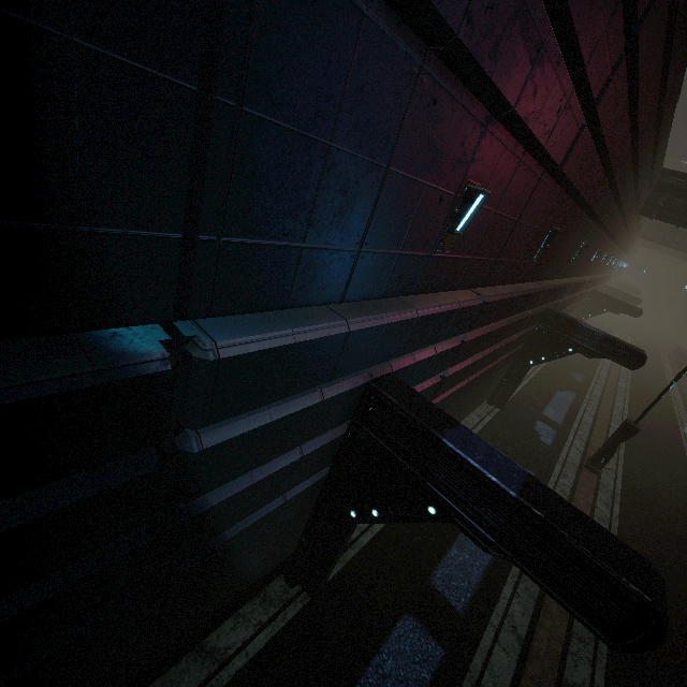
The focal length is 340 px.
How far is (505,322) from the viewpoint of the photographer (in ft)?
31.3

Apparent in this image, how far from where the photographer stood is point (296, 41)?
194 cm

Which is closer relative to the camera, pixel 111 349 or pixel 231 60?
pixel 231 60

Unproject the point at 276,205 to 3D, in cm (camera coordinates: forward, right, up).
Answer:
(241, -47, 97)

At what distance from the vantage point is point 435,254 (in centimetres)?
460

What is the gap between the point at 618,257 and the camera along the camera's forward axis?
107ft

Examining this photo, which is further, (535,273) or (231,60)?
(535,273)

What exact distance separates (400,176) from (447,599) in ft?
27.9

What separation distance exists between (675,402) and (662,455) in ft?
39.9

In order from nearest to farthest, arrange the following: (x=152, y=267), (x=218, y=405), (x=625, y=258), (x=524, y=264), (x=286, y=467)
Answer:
1. (x=152, y=267)
2. (x=218, y=405)
3. (x=286, y=467)
4. (x=524, y=264)
5. (x=625, y=258)

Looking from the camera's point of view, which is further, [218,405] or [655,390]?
[655,390]

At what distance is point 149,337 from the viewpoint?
231 centimetres

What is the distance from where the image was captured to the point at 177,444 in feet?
9.44

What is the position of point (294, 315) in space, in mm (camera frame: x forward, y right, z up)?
(3332, -474, 276)

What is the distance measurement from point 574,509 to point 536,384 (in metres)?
18.1

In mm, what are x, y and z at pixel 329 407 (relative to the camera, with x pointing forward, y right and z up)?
(4250, -179, -790)

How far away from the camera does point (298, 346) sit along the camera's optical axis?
3121 millimetres

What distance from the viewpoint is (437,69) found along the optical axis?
2824mm

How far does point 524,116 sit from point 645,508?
607 inches

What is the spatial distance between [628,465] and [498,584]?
1117 cm

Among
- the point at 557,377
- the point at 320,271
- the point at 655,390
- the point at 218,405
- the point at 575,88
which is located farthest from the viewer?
the point at 655,390

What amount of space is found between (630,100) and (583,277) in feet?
52.6

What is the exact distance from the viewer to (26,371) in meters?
1.75
